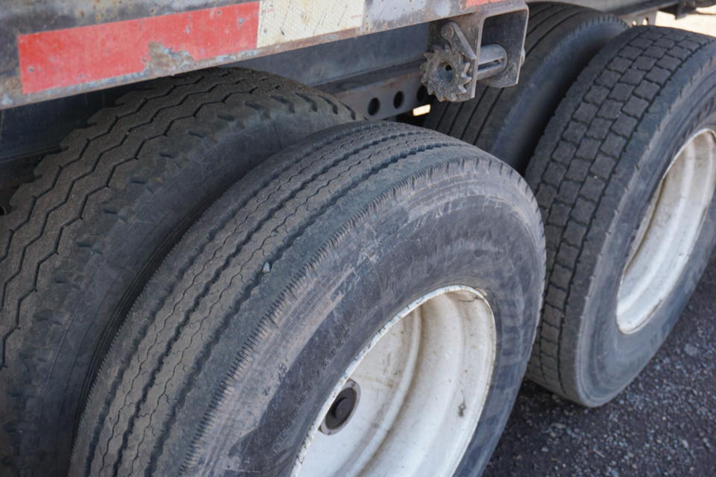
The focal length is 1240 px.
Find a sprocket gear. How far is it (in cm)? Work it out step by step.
Pixel: (445, 73)
Edge pixels: (437, 45), (453, 100)
Size in pixels = sqrt((453 - 437)**2 + (100 - 45)**2) = 57 px
True size ~ 10.5 cm
Depth = focal length * true size / size in pixels = 1240 * 10.5 / 57 = 228.4 cm
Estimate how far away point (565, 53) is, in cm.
293.5
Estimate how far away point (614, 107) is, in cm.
276.9
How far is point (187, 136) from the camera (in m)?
2.168
